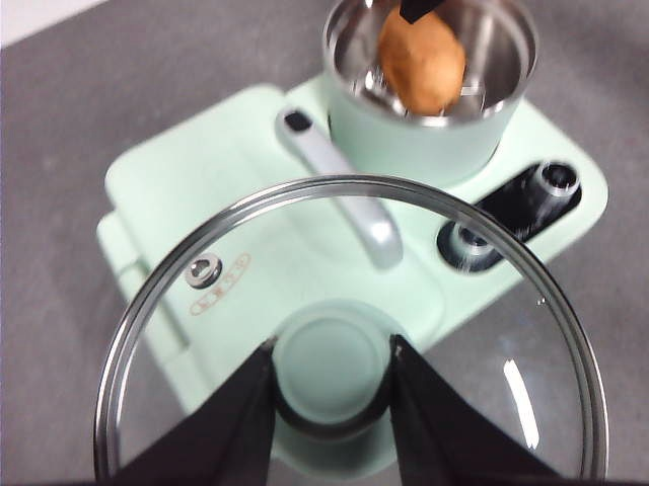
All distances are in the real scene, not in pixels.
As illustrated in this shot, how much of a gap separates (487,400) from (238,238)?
0.762ft

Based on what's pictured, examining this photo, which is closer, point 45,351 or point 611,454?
point 611,454

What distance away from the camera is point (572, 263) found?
41.2cm

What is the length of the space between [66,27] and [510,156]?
0.55 metres

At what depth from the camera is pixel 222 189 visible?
1.165 feet

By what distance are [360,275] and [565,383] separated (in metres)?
0.20

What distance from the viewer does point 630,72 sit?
502 millimetres

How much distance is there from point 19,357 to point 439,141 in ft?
1.27

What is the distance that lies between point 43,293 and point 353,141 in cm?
31.0

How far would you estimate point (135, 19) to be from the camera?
0.57 meters

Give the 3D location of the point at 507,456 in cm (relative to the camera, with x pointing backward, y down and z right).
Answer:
(-7.1, 3.3, 2.7)

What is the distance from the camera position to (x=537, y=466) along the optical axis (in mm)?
69

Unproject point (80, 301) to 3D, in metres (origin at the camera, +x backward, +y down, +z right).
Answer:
(-0.414, 0.052, -0.225)

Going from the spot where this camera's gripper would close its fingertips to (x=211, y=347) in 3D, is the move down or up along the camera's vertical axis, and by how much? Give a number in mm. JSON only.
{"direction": "down", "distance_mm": 39}

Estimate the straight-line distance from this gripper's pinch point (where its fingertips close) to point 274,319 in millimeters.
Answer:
192

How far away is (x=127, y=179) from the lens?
0.36m

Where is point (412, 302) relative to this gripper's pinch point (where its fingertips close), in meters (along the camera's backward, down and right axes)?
(-0.186, 0.010, 0.053)

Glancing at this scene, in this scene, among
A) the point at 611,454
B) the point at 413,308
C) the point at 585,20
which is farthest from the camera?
the point at 585,20

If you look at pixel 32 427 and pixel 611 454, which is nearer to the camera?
pixel 611 454

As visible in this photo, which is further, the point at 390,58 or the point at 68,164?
the point at 68,164

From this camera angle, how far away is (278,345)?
111mm

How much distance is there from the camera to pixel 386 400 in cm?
10.7

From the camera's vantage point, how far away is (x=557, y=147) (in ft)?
1.31

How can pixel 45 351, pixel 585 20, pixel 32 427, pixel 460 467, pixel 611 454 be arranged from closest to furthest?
pixel 460 467 → pixel 611 454 → pixel 32 427 → pixel 45 351 → pixel 585 20

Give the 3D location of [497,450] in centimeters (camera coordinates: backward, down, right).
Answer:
(-7.2, 3.2, 2.6)

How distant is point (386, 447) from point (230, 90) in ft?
1.55

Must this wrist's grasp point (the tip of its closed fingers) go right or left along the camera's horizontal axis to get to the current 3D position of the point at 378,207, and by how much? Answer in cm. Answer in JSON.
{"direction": "right", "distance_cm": 3.0}
